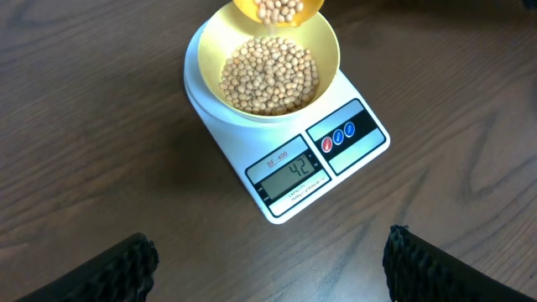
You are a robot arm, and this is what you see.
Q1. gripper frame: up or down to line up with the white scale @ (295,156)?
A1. down

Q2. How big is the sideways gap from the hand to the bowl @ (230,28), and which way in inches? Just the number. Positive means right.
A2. -1.5

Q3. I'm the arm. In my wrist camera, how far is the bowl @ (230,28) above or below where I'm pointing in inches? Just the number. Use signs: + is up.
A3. +2.5

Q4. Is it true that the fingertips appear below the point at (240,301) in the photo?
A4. no

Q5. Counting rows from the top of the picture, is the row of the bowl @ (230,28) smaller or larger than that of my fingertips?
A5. smaller

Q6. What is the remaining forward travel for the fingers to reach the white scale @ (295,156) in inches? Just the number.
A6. 6.7

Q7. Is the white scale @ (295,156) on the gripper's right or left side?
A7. right

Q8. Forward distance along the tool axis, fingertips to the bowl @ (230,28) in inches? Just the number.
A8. 8.2

